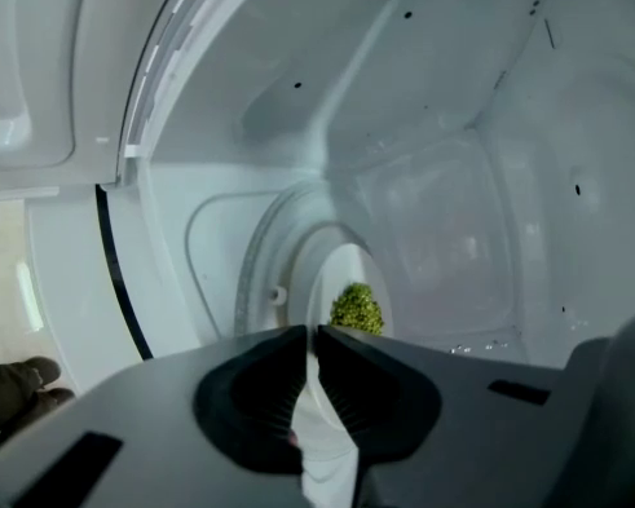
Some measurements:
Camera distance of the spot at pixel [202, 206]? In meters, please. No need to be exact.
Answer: 0.09 meters or so.
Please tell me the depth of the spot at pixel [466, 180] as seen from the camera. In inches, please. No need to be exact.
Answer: The spot at pixel [466, 180] sits about 7 inches away.
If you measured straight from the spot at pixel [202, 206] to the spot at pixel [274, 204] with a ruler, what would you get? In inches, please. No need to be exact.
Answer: Just about 2 inches.
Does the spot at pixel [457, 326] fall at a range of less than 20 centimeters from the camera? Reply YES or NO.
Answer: NO
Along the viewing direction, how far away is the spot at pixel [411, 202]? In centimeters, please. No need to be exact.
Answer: That's 22 centimeters.
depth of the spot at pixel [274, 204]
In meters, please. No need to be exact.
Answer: 0.13 meters or so.
